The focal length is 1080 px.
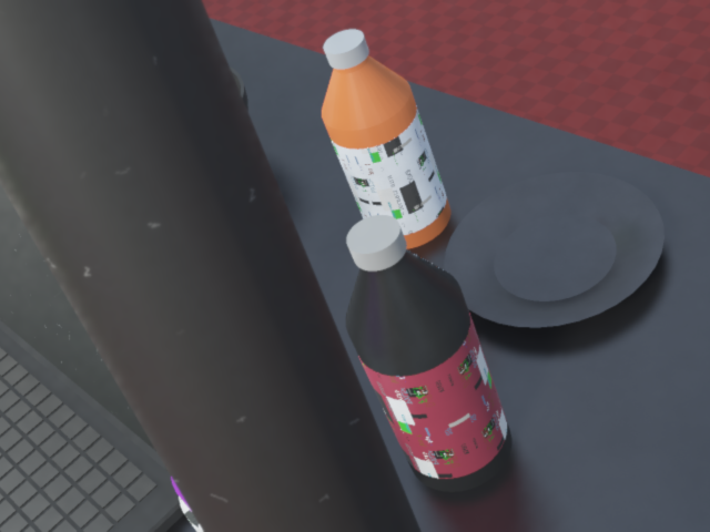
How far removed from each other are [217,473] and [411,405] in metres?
0.361

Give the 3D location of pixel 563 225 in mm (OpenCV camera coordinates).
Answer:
(158, -31, 809)

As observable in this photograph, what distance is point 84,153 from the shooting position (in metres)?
0.213

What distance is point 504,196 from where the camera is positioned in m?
0.837

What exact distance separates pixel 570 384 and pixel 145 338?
0.507 meters

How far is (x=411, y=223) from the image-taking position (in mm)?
833

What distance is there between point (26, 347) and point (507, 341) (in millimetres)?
399

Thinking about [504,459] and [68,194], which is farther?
[504,459]

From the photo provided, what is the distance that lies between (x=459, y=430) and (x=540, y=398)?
9.3 centimetres

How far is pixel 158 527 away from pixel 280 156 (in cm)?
39.8

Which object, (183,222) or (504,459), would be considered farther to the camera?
(504,459)

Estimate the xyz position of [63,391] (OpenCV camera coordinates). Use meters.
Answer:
(-0.224, 0.097, 0.838)

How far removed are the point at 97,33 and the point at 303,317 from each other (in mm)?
84

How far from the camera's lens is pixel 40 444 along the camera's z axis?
0.803m

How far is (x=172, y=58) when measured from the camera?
21.4 cm

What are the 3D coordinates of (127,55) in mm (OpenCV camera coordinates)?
(-43, -40, 207)

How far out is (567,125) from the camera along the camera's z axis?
2180 millimetres

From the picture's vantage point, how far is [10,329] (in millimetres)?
903

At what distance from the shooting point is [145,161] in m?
0.216

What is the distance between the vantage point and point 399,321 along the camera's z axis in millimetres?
581
